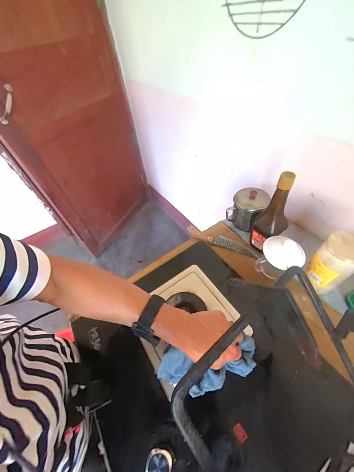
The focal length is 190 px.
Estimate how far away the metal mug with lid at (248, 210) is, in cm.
65.9
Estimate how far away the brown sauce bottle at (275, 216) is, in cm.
52.2
